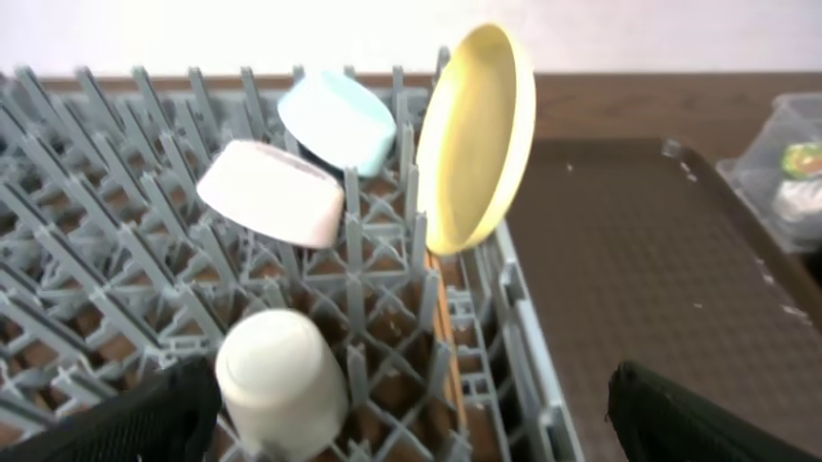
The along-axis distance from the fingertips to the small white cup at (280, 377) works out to 9 cm.
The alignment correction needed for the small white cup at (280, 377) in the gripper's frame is 7 cm left and 9 cm down.
